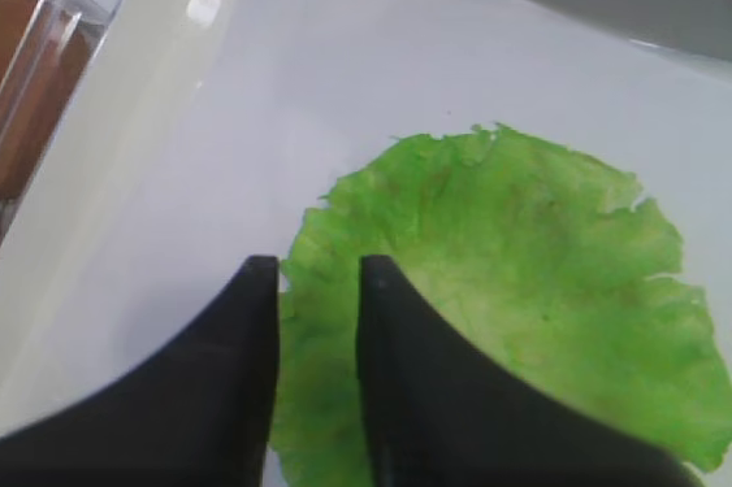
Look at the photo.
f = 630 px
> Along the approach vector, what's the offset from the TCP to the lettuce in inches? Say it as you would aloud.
one inch
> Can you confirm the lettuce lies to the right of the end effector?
yes
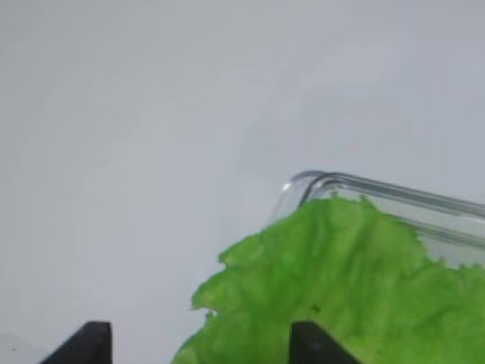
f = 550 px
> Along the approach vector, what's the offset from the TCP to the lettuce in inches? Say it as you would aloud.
two inches
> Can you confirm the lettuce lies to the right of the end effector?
yes
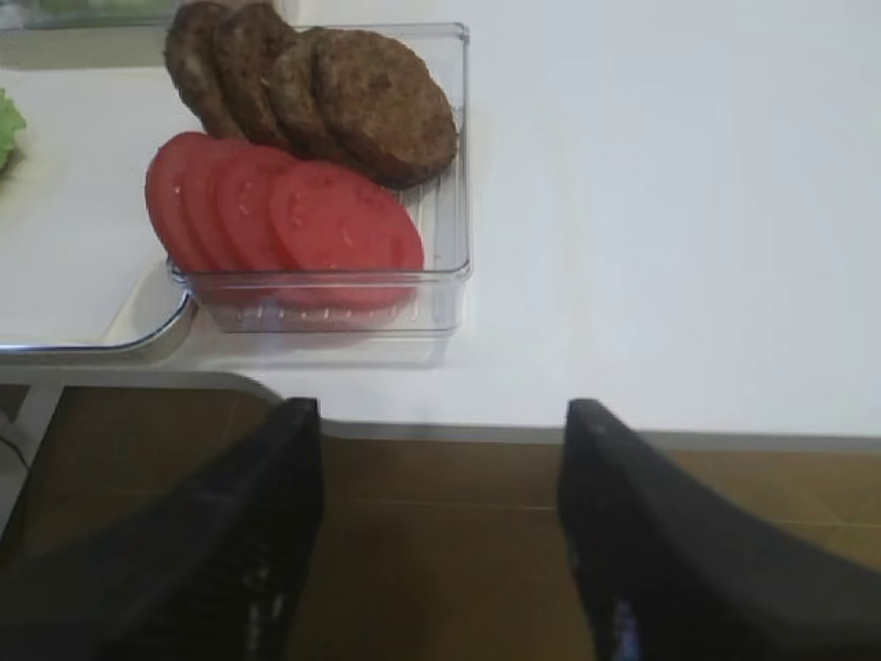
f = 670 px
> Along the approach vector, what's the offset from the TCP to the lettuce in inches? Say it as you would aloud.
twelve inches
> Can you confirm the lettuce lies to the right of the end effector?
no
